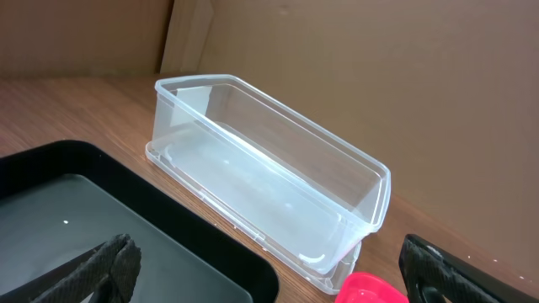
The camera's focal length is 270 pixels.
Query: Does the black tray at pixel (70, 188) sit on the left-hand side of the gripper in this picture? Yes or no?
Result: yes
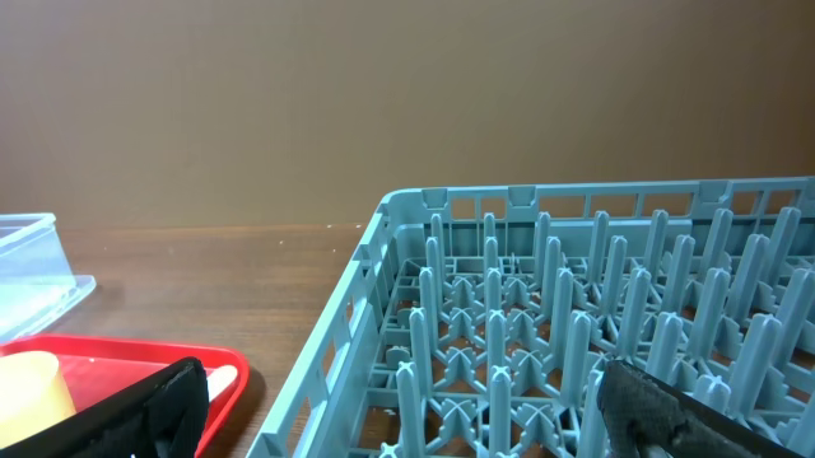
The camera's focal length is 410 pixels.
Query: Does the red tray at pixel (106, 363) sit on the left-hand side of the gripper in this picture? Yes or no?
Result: yes
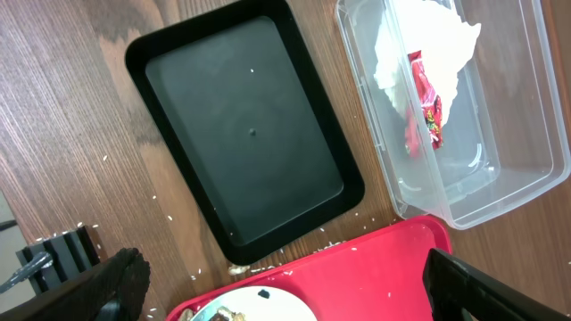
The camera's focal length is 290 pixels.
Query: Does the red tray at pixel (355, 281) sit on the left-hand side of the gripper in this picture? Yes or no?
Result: no
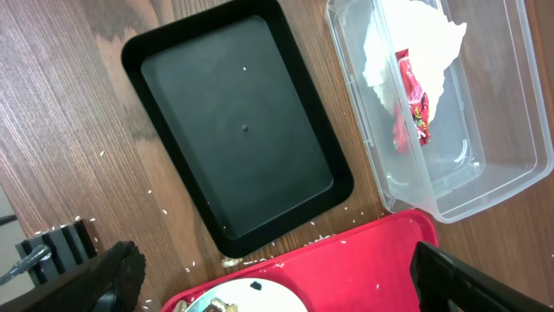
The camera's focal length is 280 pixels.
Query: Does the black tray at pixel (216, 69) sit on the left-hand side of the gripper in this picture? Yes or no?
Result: yes
